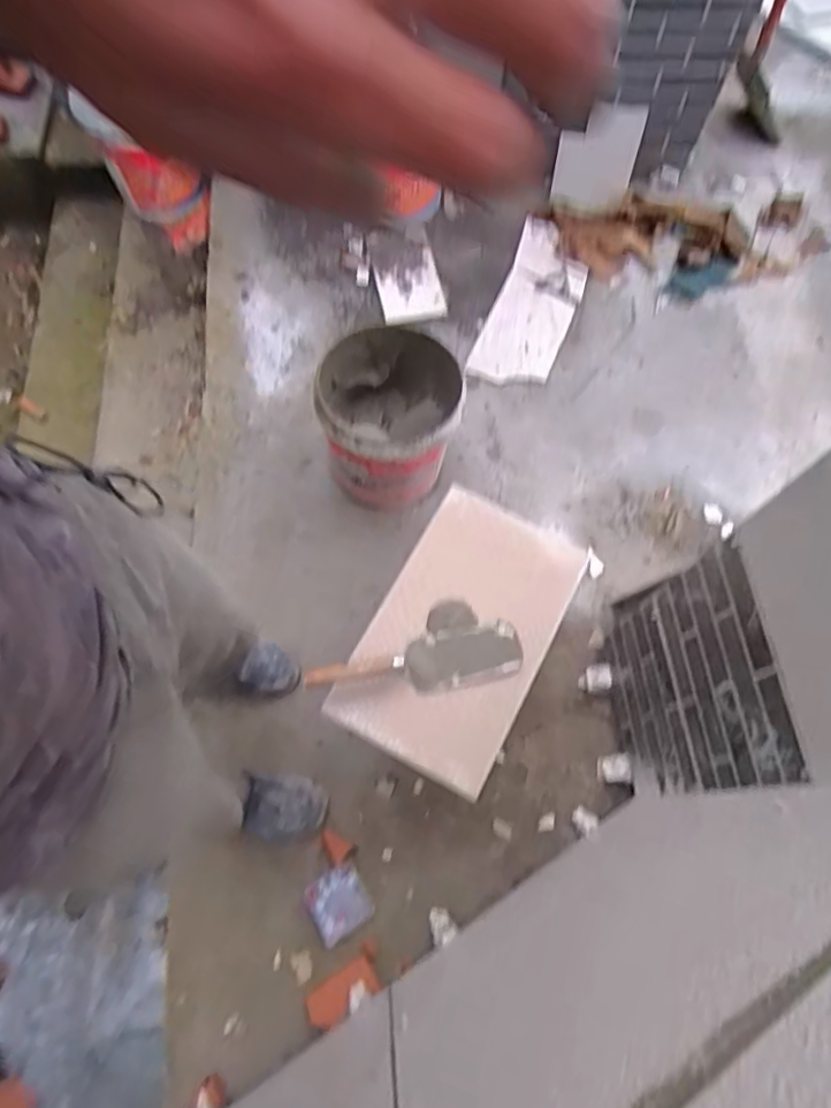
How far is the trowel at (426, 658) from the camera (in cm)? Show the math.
Edge pixels: (305, 686), (522, 645)
Physical size ≈ 37.8 cm
Size in pixels = √((522 − 305)² + (686 − 645)²) = 221 px
Focal length ≈ 650 px
Distance = focal length × physical size / size in pixels = 650 × 37.8 / 221 = 111.2 cm
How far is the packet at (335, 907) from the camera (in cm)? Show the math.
Edge pixels: (323, 873), (352, 933)
Physical size ≈ 13.6 cm
Size in pixels = √((352 − 323)² + (933 − 873)²) = 67 px
Distance = focal length × physical size / size in pixels = 650 × 13.6 / 67 = 131.9 cm
